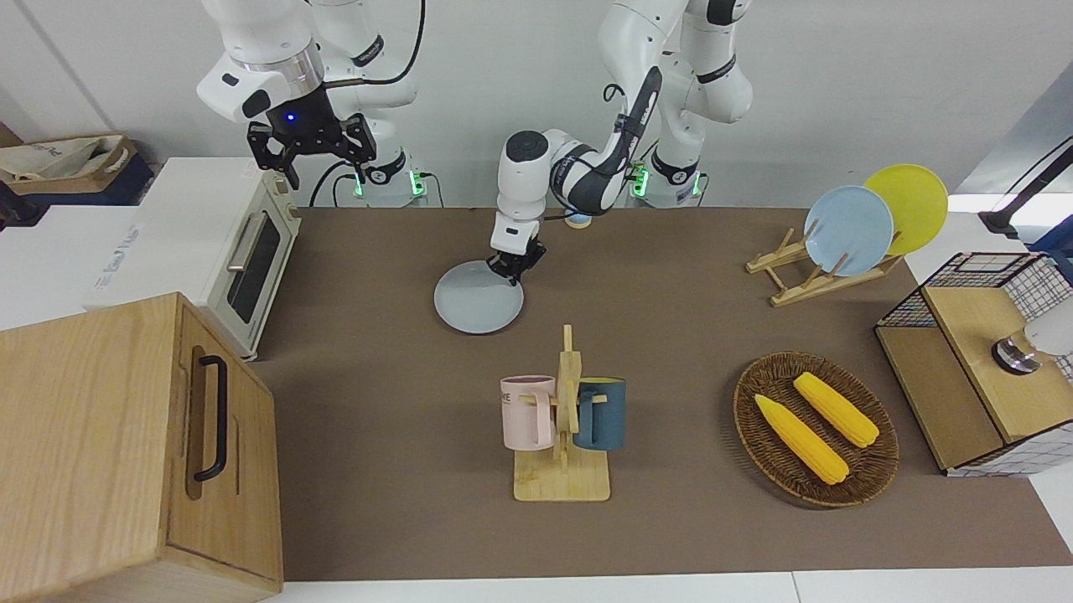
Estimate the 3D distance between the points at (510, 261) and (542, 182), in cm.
22.0
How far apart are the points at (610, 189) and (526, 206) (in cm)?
14.5
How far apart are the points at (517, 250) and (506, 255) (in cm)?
10.9
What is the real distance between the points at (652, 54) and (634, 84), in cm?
5.4
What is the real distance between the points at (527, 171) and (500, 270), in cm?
26.3
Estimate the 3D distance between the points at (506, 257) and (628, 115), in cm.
35.0
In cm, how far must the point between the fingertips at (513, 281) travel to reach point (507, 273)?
5.3
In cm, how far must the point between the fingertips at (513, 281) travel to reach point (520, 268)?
5.8
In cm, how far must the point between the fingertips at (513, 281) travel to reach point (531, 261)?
7.3
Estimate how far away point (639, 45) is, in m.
0.811
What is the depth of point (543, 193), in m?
0.878
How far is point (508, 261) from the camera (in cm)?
102.7
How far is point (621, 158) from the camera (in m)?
0.853
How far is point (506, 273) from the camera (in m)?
1.053
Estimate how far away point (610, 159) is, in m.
0.849
